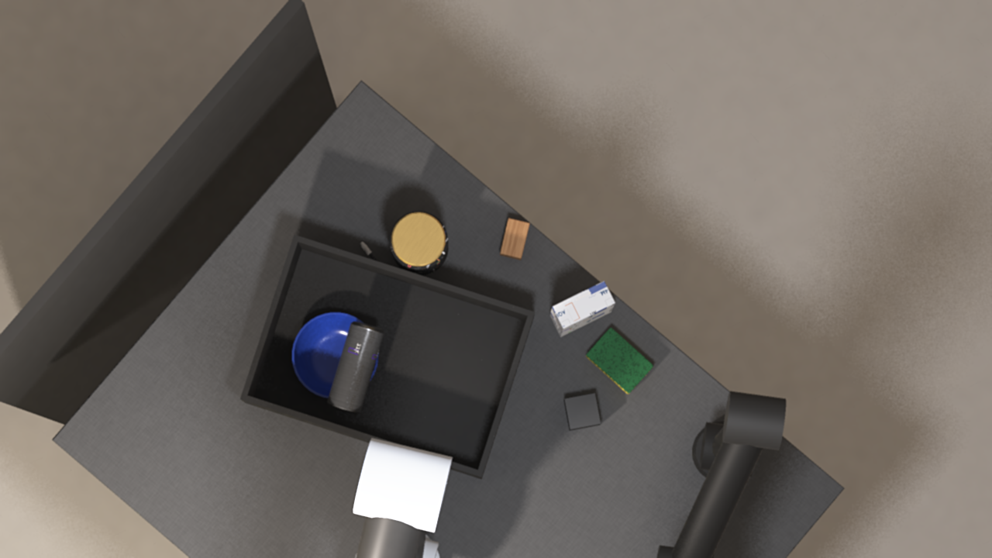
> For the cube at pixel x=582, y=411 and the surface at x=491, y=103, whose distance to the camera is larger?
The surface at x=491, y=103.
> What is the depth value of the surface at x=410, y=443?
5.27 m.
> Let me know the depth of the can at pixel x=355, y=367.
5.18 m.
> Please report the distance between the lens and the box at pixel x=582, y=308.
5.11 m.
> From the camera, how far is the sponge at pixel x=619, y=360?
5.25 m.
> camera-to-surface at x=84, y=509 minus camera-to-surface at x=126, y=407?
0.89 m.
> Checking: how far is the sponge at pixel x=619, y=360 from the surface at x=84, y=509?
1.33 m.
